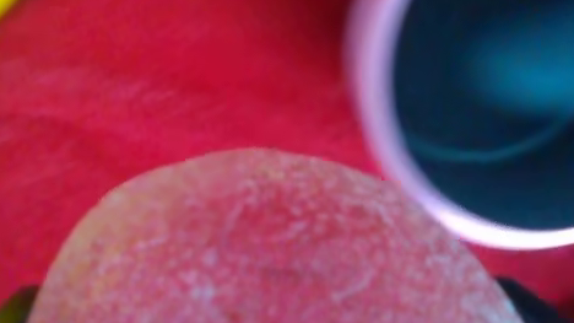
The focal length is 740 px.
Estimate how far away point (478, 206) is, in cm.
20.0
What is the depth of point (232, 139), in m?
0.230
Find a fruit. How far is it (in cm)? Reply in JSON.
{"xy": [248, 291], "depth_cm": 7.3}
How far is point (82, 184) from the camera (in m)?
0.233
